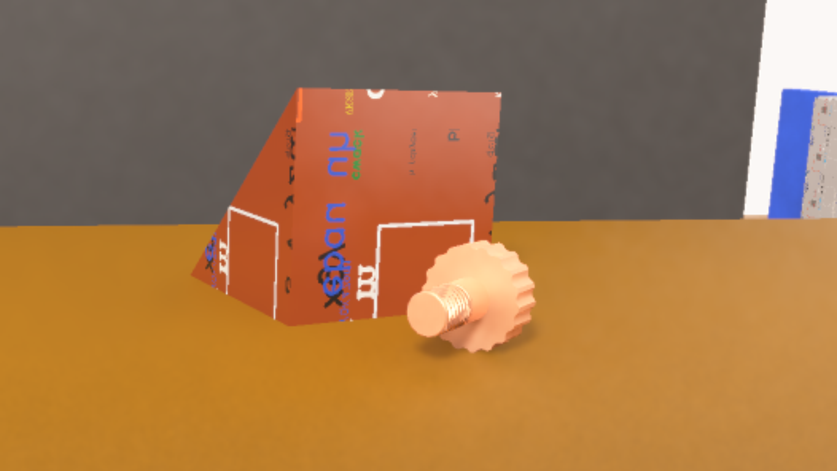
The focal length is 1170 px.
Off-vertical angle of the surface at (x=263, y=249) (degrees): 0
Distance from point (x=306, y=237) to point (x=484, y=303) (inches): 3
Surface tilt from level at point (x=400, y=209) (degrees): 90
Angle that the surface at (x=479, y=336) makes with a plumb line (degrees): 0
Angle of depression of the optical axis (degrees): 10
